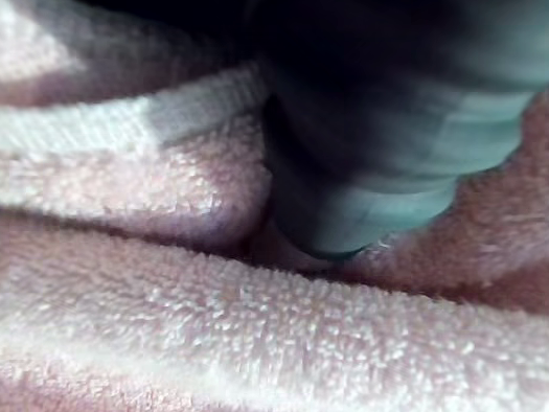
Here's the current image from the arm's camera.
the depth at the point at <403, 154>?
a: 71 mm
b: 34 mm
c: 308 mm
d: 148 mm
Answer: a: 71 mm
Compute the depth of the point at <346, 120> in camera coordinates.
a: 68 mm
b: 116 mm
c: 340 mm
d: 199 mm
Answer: a: 68 mm
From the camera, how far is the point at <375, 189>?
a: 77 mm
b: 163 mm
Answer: a: 77 mm
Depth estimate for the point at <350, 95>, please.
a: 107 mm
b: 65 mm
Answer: b: 65 mm
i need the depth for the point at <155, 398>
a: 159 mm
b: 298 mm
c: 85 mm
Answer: c: 85 mm
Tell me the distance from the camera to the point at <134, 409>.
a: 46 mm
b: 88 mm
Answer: b: 88 mm
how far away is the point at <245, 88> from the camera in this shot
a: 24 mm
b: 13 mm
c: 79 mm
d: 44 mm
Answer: c: 79 mm
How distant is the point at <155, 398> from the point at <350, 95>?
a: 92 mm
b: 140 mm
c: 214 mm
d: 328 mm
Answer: a: 92 mm
